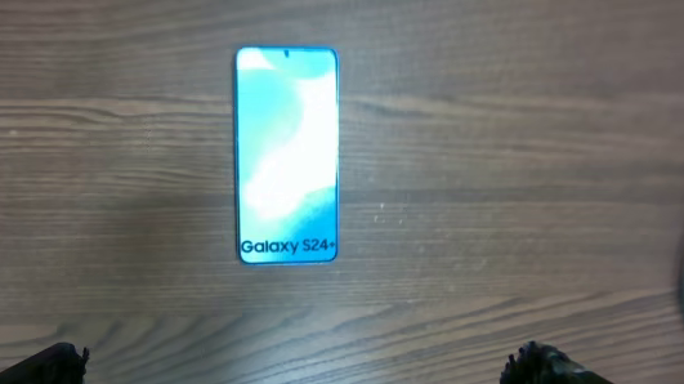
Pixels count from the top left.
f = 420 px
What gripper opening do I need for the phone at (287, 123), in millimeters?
76 mm.

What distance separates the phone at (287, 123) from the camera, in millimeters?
307 mm.

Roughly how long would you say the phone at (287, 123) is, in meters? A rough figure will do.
0.16 m.

